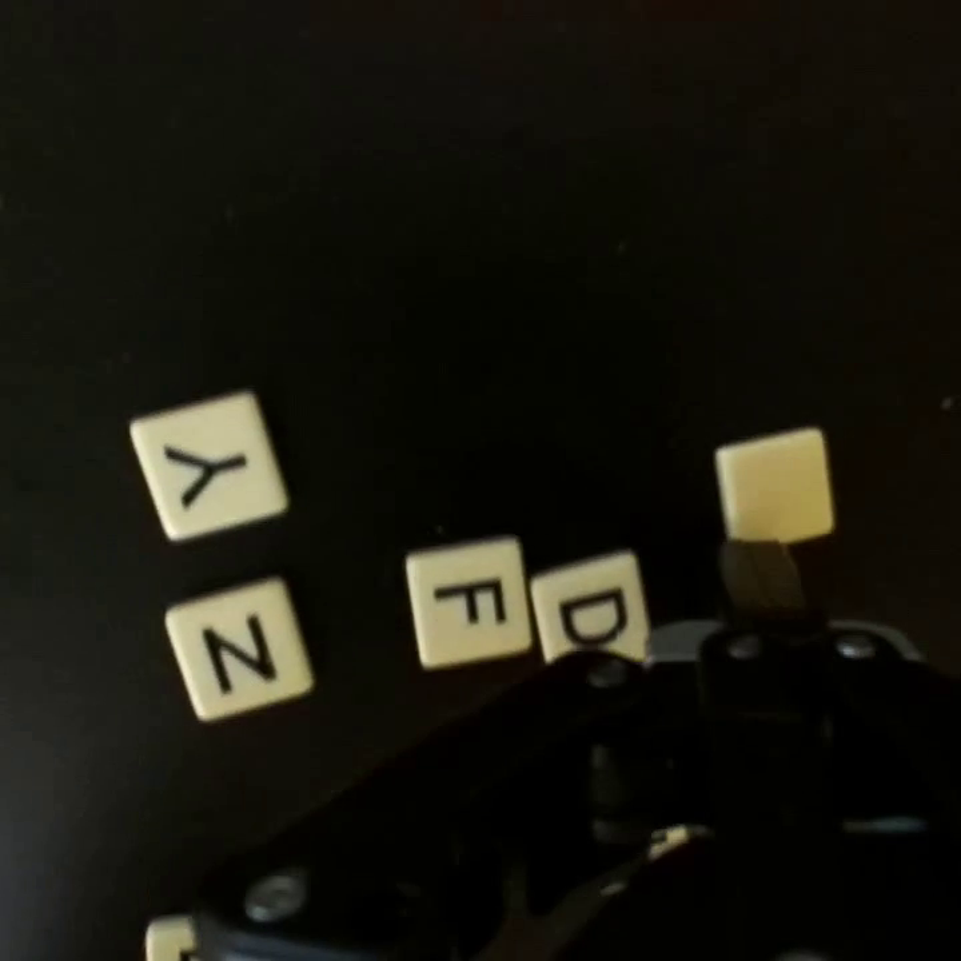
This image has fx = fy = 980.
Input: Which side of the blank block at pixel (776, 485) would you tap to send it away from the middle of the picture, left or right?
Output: left
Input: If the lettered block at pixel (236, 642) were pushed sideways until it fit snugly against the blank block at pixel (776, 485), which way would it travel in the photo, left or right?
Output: right
